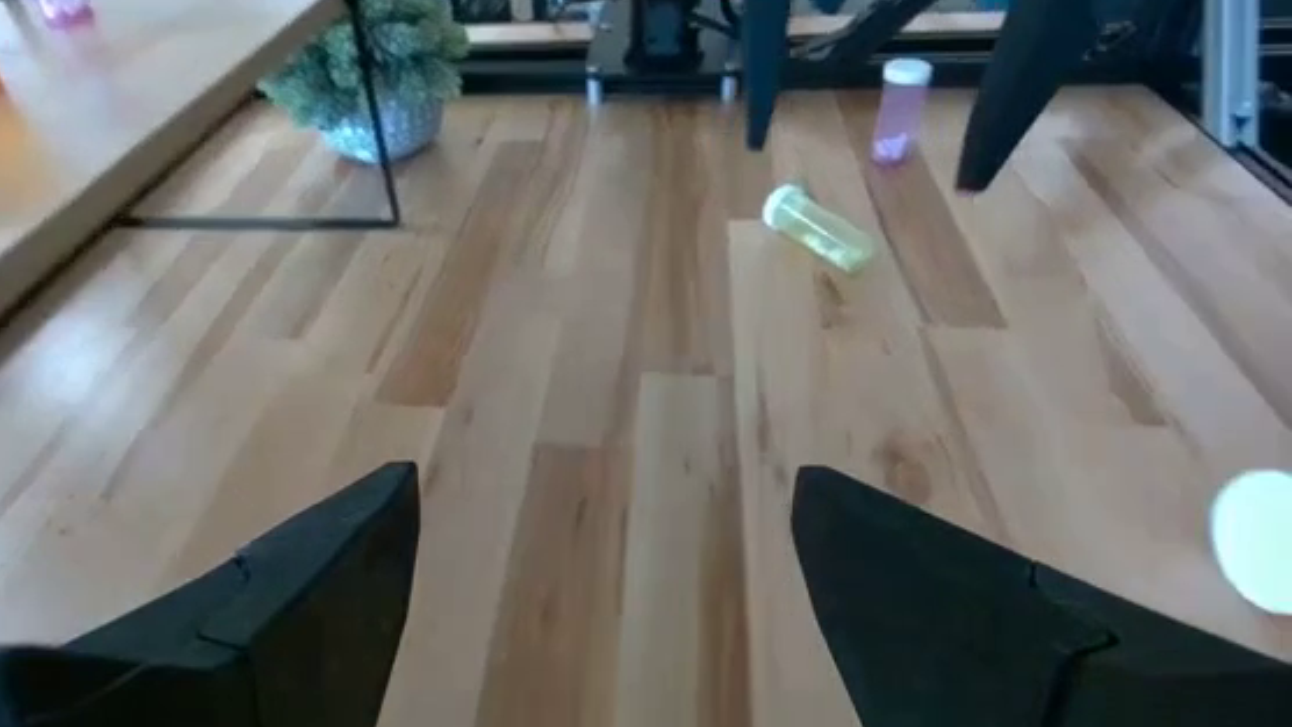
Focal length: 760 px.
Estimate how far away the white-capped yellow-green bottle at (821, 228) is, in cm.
42.8
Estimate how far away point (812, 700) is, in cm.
23.6
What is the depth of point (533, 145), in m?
0.557
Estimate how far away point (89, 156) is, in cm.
23.9
